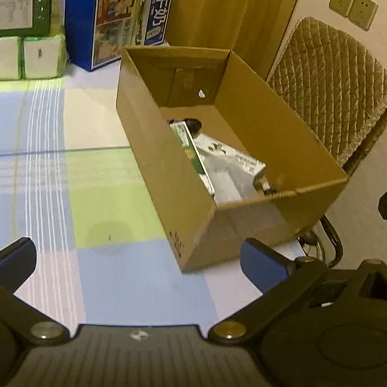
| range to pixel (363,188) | 33.4 inches |
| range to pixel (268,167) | 20.8 inches |
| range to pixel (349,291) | 3.0 inches |
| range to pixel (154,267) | 14.8 inches |
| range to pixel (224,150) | 19.5 inches |
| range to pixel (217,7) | 32.5 inches |
